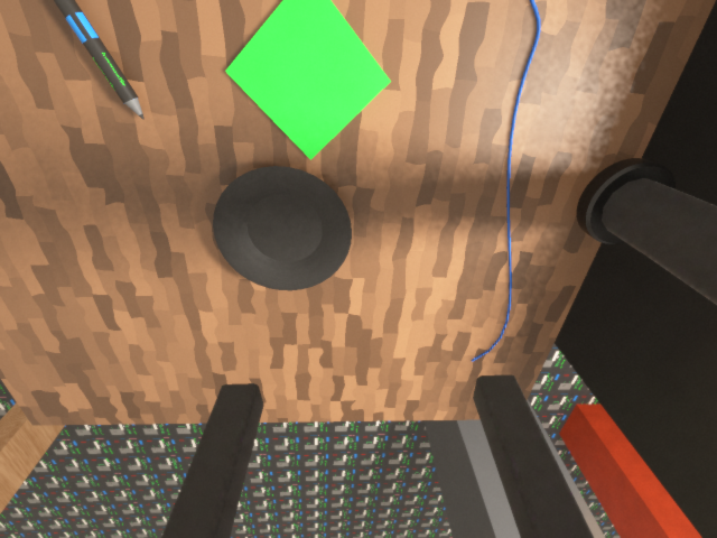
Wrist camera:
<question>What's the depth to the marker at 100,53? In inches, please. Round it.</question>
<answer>I'd say 11 in.</answer>
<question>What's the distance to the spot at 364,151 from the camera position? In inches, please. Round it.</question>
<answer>13 in, roughly.</answer>
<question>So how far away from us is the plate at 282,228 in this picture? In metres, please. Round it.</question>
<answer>That's 0.37 m.</answer>
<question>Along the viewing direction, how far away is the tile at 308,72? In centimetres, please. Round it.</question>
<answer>The depth is 30 cm.</answer>
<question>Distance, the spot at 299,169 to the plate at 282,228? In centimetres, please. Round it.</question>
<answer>7 cm or so.</answer>
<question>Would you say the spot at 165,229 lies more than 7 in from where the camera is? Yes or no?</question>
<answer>yes</answer>
